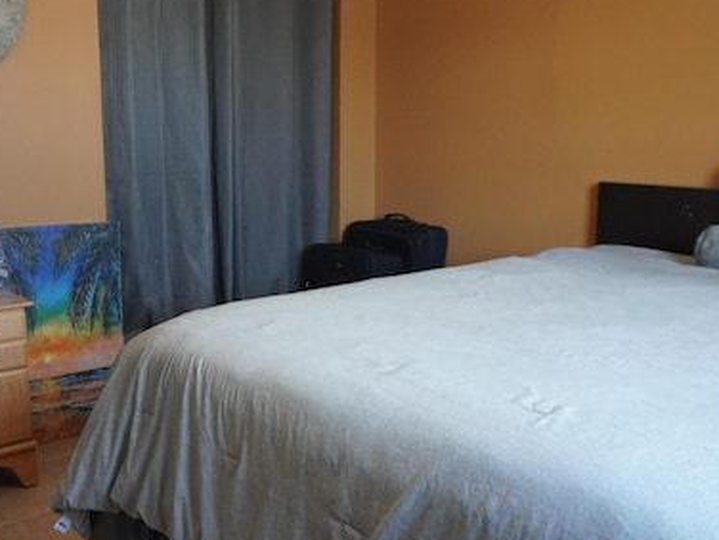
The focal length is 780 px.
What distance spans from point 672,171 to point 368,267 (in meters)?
1.37

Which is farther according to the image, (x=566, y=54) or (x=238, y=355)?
(x=566, y=54)

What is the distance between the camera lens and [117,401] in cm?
171

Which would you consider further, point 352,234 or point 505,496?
point 352,234

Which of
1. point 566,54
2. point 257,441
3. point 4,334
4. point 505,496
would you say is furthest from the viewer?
point 566,54

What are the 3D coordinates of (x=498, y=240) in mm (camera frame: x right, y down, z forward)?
(656, -140, 3631)

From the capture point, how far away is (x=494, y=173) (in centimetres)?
361

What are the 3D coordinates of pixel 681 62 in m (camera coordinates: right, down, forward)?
(1.22, -0.78, 2.87)

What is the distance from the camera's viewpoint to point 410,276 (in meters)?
2.34

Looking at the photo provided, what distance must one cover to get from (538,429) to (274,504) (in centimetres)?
48

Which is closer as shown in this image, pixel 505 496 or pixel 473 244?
pixel 505 496

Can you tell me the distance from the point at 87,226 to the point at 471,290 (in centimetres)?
172

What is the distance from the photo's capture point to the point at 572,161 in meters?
3.28

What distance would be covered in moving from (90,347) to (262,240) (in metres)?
0.97

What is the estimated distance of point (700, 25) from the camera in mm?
2805

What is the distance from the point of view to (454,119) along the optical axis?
12.3 feet

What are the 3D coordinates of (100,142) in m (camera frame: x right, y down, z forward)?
(-1.04, -0.51, 3.18)

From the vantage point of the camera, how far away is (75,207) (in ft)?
10.3

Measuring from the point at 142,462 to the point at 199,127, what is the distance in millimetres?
2112

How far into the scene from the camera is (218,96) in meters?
3.52

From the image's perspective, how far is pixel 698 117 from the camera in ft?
9.34

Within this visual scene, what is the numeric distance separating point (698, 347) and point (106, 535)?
1.36m

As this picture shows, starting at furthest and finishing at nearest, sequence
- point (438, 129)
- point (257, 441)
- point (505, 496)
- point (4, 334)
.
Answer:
point (438, 129) > point (4, 334) > point (257, 441) > point (505, 496)
